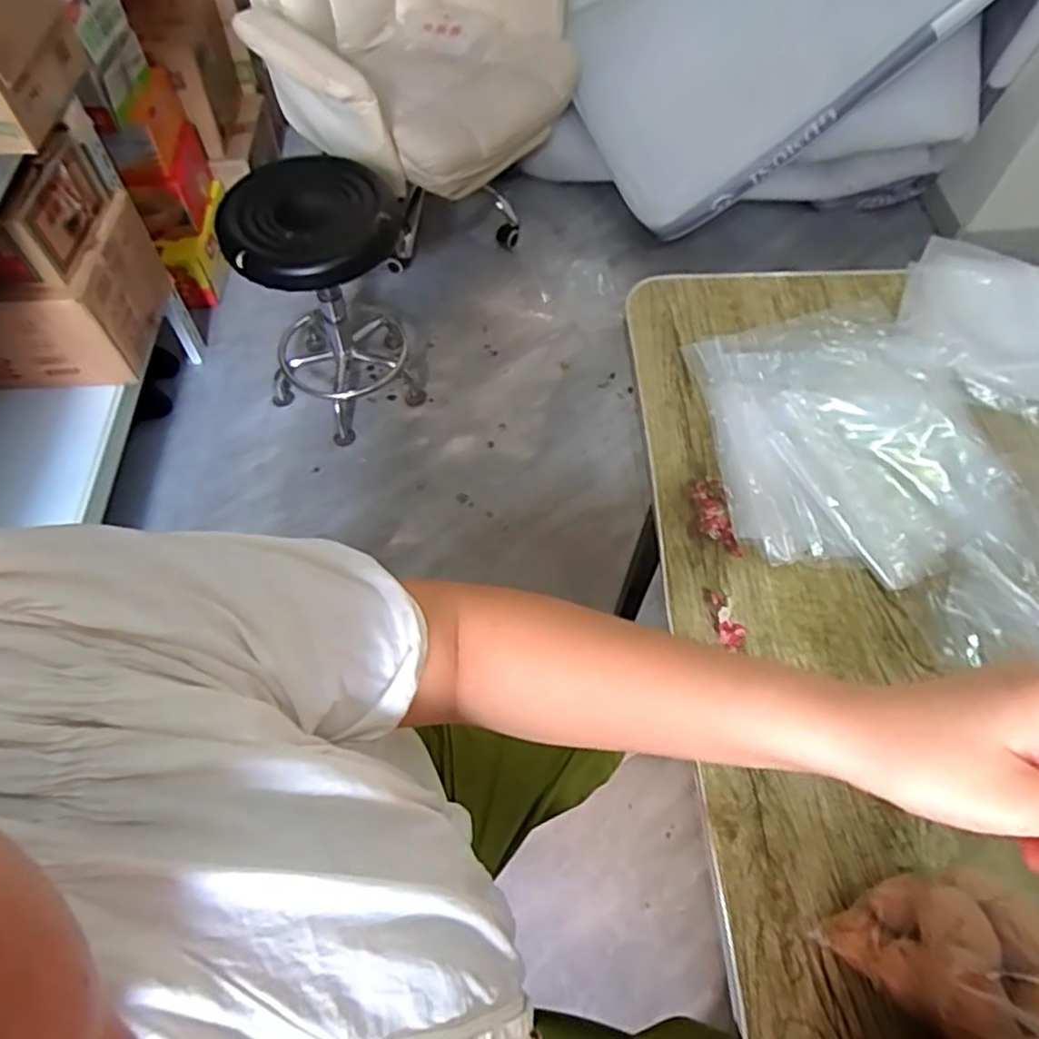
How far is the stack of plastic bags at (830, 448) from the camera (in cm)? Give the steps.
Opposite edges: (820, 313), (896, 590)
Real span ~ 24.8 cm
Apparent span = sqrt((896 - 820)**2 + (590 - 313)**2) = 287 px
Focal length ~ 690 px
Distance from the camera = focal length * real span / apparent span = 690 * 24.8 / 287 = 59.6 cm
